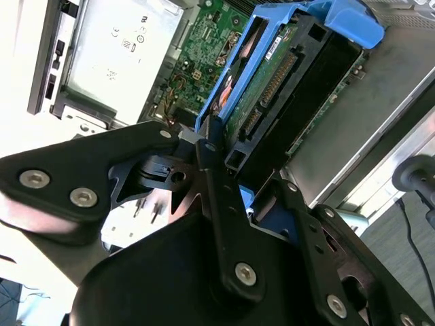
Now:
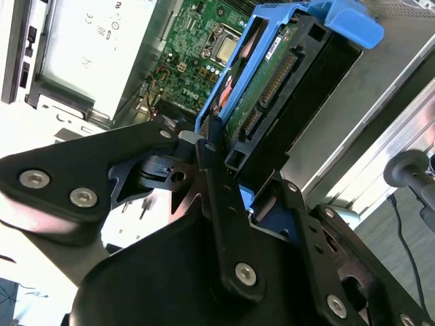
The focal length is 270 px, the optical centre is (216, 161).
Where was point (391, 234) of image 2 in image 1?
[394, 235]
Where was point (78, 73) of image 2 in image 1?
[102, 84]
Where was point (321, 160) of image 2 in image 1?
[337, 168]
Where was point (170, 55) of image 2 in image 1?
[185, 63]
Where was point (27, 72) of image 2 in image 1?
[53, 84]
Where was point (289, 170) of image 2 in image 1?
[301, 176]
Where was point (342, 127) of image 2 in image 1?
[357, 135]
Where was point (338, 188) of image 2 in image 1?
hidden
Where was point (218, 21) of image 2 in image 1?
[233, 30]
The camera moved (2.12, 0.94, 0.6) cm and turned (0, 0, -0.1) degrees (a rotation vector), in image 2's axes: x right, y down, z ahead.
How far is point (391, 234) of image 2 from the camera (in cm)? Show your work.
Match in image 1: (394, 235)
Lens distortion: small
With the camera's turn undone = (394, 235) rotated by (0, 0, 0.1) degrees = (394, 235)
Disparity in x = 394 - 391 = 3 px, too small to triangulate
Depth ≈ 181.1 cm
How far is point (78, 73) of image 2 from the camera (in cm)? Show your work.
Match in image 1: (102, 84)
Lens distortion: small
With the camera's turn undone = (102, 84) rotated by (0, 0, 0.1) degrees = (102, 84)
Disparity in x = 102 - 78 = 24 px
Pixels from centre = 102 - 216 = -114 px
Depth = (focal length * move right - pixels from centre * move ahead) / disparity = (270 * 2.12 - (-114) * 0.6) / 24 = (572.4 - (-68.4)) / 24 = 640.8 / 24 = 26.7 cm
